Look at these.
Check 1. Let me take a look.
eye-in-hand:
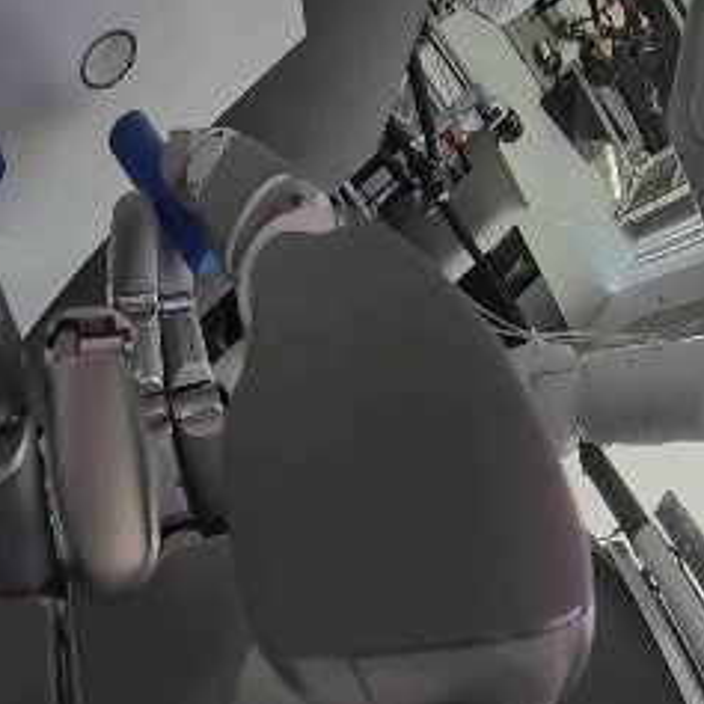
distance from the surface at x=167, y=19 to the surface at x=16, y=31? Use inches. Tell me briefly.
About 2.3 in.
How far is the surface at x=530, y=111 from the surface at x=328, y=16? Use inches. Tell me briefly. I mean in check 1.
Around 136.3 in.
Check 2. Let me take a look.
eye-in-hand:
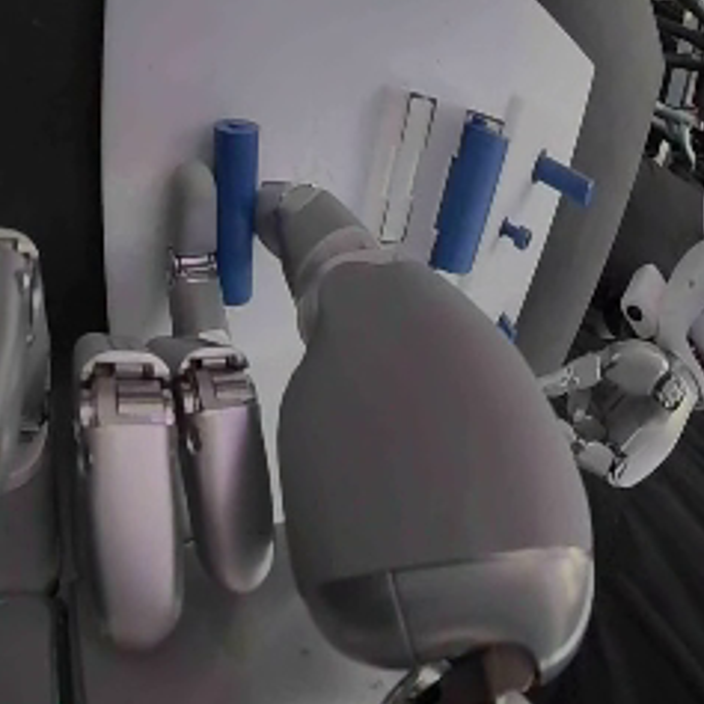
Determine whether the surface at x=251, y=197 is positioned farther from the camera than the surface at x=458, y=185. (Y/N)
N
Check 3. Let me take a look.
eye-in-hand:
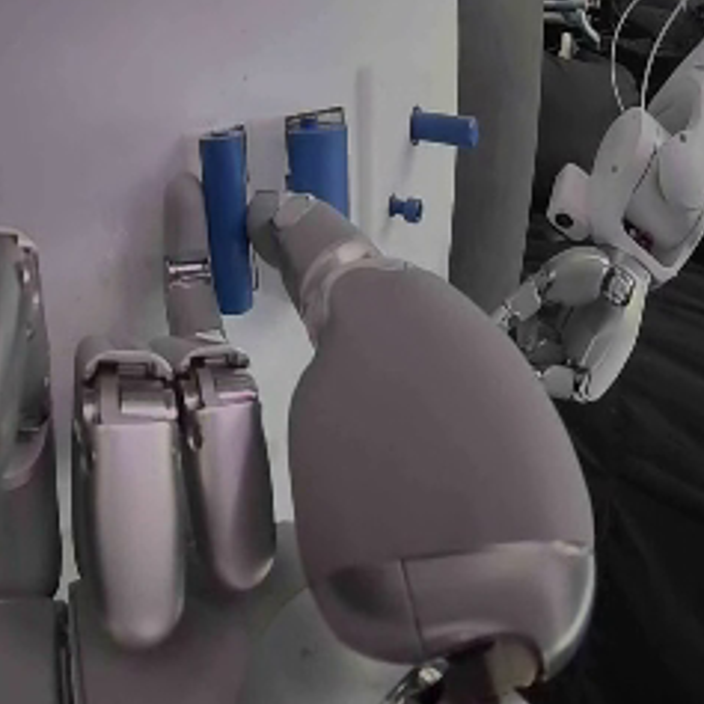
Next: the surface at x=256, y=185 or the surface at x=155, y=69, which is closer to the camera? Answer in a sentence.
It's the surface at x=155, y=69.
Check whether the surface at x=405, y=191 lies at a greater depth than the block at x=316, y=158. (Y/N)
Y
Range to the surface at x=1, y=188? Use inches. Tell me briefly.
About 3.1 in.
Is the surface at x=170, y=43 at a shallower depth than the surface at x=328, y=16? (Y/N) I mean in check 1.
Y
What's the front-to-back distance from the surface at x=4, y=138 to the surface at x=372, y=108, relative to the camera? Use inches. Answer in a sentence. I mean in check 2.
My estimate is 3.1 in.
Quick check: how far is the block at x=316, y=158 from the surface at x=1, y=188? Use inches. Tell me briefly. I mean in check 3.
Roughly 4.4 in.
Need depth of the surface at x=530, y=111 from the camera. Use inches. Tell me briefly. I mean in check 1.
Roughly 117.2 in.
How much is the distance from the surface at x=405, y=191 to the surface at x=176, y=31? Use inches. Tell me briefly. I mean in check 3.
Roughly 7.0 in.
